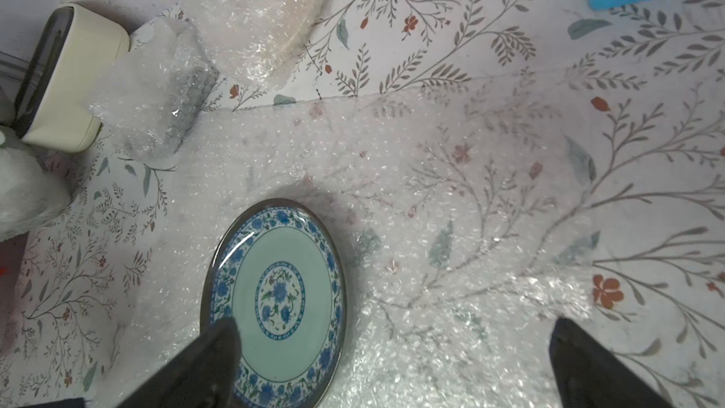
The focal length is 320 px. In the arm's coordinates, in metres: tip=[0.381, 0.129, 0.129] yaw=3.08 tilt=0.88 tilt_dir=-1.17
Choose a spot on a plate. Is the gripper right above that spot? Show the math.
Plate: pixel (273, 280)
Spot straight below the gripper: (488, 302)
Offset right in the picture: about -0.180 m
Offset up in the picture: about 0.006 m
Picture right, in the arm's axes = (cos(yaw), sin(yaw)) = (cos(3.08), sin(3.08)) = (-0.998, 0.062)
Picture up, in the arm's axes = (-sin(yaw), cos(yaw)) = (-0.062, -0.998)
Move = offset right * picture right + offset up * picture up = -0.180 * (-0.998, 0.062) + 0.006 * (-0.062, -0.998) = (0.179, -0.017) m
New position = tip + move = (0.381, 0.129) + (0.179, -0.017) = (0.560, 0.112) m
Length of the move = sqrt(0.179^2 + (-0.017)^2) = 0.180 m
Lined up (within 0.02 m)? 0.180 >= 0.02, so no
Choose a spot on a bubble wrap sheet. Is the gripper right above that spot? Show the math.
Bubble wrap sheet: pixel (435, 177)
Spot straight below the gripper: (488, 302)
Offset right in the picture: about -0.031 m
Offset up in the picture: about 0.075 m
Picture right, in the arm's axes = (cos(yaw), sin(yaw)) = (cos(3.08), sin(3.08)) = (-0.998, 0.062)
Picture up, in the arm's axes = (-sin(yaw), cos(yaw)) = (-0.062, -0.998)
Move = offset right * picture right + offset up * picture up = -0.031 * (-0.998, 0.062) + 0.075 * (-0.062, -0.998) = (0.026, -0.077) m
New position = tip + move = (0.381, 0.129) + (0.026, -0.077) = (0.407, 0.052) m
Length of the move = sqrt(0.026^2 + (-0.077)^2) = 0.081 m
Lined up (within 0.02 m)? 0.081 >= 0.02, so no
